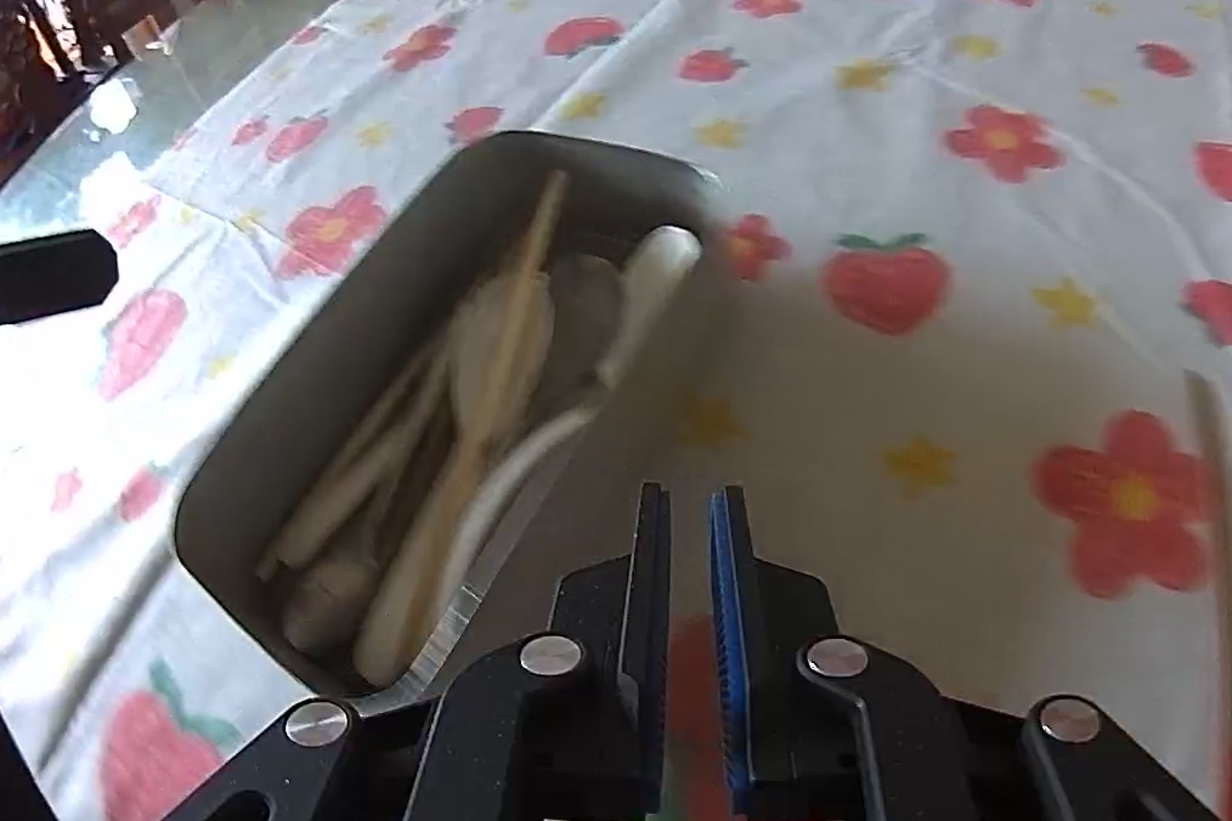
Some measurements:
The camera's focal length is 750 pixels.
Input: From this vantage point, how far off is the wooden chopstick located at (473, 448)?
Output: 0.259 meters
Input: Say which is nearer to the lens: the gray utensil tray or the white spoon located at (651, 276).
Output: the gray utensil tray
